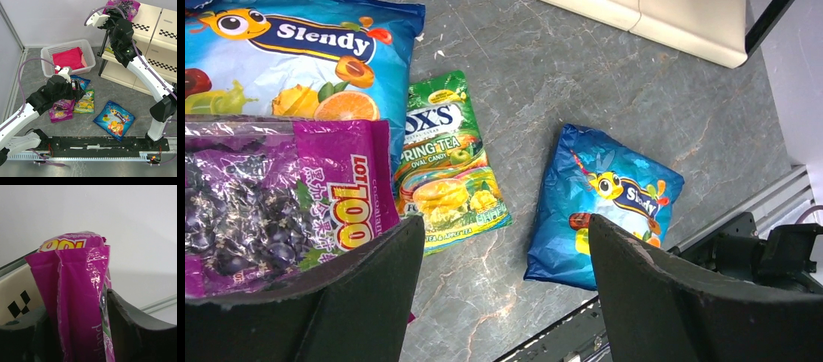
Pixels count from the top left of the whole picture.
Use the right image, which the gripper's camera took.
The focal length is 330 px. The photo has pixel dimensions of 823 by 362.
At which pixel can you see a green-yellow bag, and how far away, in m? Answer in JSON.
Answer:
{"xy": [447, 166], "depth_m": 0.313}

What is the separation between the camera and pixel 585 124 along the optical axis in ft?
1.364

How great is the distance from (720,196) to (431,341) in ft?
1.581

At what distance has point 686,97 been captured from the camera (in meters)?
0.495

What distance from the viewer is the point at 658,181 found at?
1.339 feet

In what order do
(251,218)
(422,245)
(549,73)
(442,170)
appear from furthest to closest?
(549,73)
(442,170)
(251,218)
(422,245)

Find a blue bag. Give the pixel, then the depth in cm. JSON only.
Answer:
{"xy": [297, 52], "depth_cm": 24.1}

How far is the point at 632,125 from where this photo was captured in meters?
0.447

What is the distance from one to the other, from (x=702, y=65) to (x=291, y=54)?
1.814 ft

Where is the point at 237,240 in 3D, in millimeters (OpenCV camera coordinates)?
(-147, 31, 174)

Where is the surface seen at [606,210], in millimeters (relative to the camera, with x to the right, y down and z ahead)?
(110, 32, 370)

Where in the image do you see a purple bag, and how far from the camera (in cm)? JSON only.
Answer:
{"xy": [267, 196], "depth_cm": 18.1}

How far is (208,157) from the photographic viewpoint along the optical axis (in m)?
0.168

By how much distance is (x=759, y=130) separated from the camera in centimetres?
57.1

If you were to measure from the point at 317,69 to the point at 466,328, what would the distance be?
0.277 meters

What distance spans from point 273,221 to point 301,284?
0.136 metres

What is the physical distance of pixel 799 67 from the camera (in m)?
0.574

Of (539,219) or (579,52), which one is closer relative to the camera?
(539,219)

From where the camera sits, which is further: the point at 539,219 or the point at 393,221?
the point at 539,219

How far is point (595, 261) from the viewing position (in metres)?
0.138
